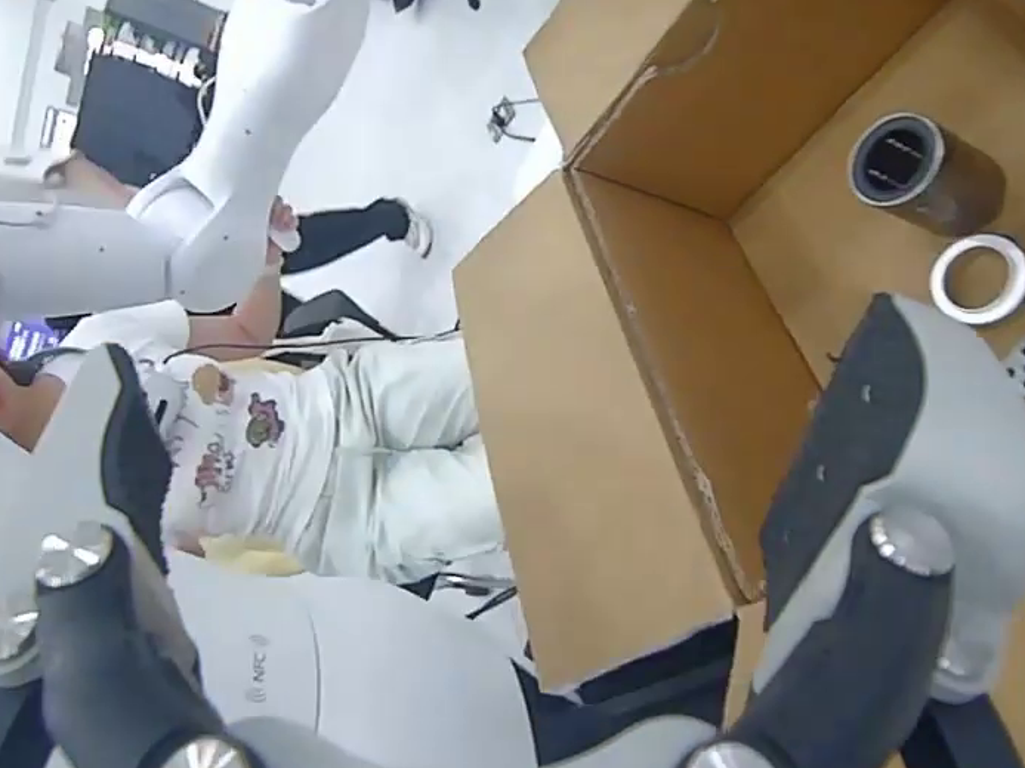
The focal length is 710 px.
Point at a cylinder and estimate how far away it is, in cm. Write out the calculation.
Location: (911, 166)
Opposite edges: (909, 220), (947, 130)
Size in pixels = sqrt((947 - 909)^2 + (220 - 130)^2) = 98 px
Actual size ≈ 4.9 cm
Distance = focal length * actual size / size in pixels = 710 * 4.9 / 98 = 35.5 cm
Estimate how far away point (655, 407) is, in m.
0.374
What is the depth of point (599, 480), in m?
0.383
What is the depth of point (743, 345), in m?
0.454
